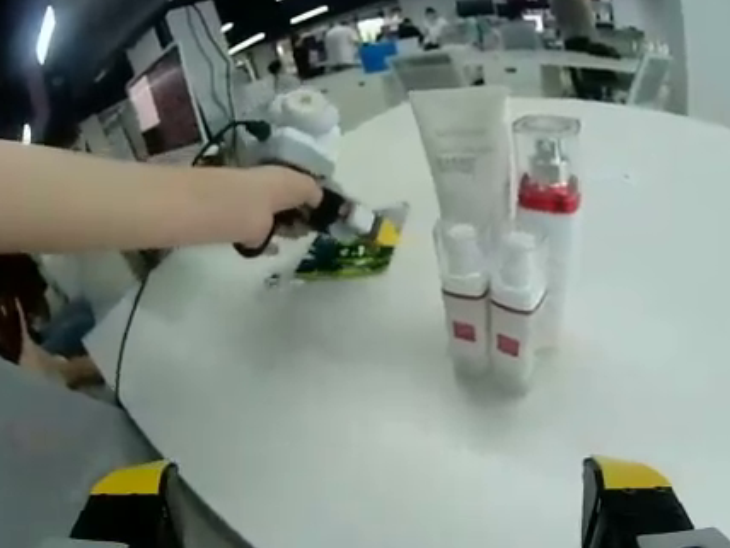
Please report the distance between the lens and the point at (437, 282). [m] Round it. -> around 0.35 meters
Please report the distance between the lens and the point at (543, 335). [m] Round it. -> around 0.24 meters
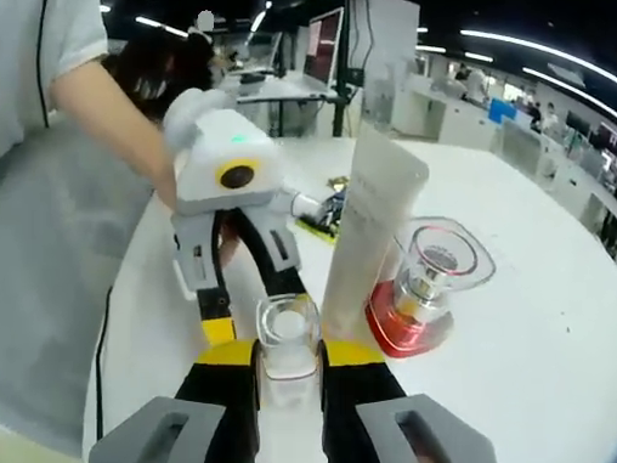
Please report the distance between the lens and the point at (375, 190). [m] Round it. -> around 0.12 meters
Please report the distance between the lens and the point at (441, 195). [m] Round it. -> around 0.48 meters
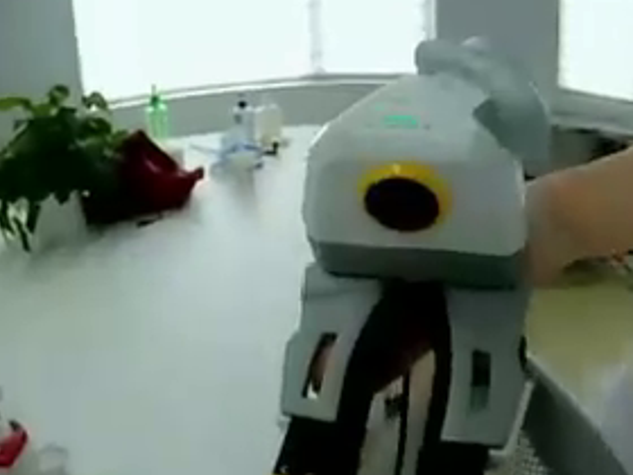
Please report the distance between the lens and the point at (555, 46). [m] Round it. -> around 2.14 meters
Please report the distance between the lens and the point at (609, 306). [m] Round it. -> around 2.02 meters
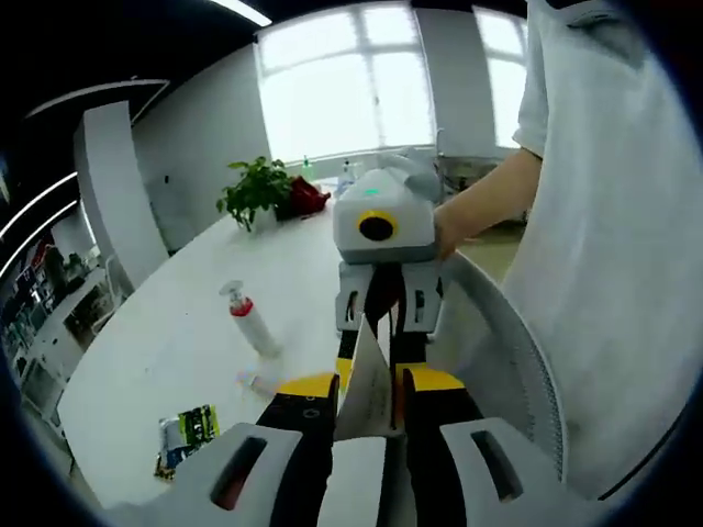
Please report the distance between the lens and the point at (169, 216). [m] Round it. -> around 2.71 meters
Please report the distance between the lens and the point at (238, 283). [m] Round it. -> around 0.35 meters
